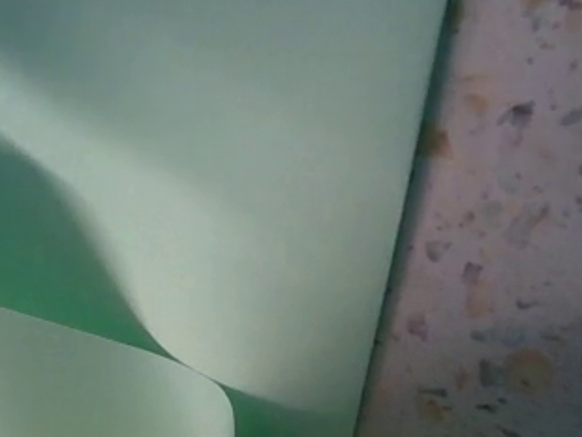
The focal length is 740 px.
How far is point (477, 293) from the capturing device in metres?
0.076

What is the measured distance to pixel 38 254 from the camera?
0.108 meters

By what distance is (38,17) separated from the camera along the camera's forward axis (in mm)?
101

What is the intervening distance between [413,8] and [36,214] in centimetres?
6.2

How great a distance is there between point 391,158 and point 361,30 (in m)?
0.014

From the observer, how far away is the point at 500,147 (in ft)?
0.239

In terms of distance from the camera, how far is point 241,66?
86 mm

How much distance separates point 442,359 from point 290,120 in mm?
31

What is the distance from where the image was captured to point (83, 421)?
0.106 meters

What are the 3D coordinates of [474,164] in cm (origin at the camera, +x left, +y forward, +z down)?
(-1.8, 7.4, -0.5)

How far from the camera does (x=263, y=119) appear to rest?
8.5 cm

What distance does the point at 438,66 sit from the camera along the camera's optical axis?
0.075m

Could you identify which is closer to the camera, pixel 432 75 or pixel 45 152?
pixel 432 75

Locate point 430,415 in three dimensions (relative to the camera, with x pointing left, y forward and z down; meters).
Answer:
(-0.015, 0.080, 0.021)

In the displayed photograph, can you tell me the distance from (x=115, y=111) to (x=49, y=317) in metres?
0.034

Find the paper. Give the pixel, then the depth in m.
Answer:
[190,62], 0.089 m

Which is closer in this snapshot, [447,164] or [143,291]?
[447,164]
